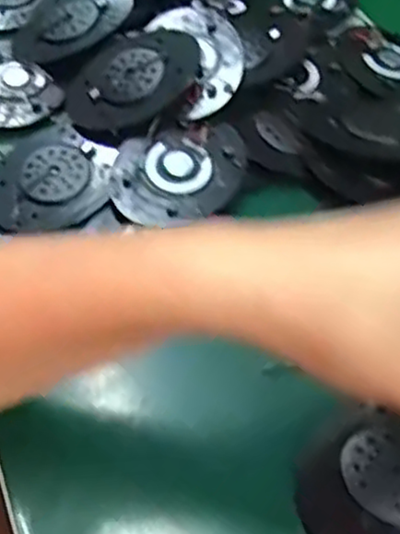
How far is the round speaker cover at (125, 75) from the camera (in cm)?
43.4
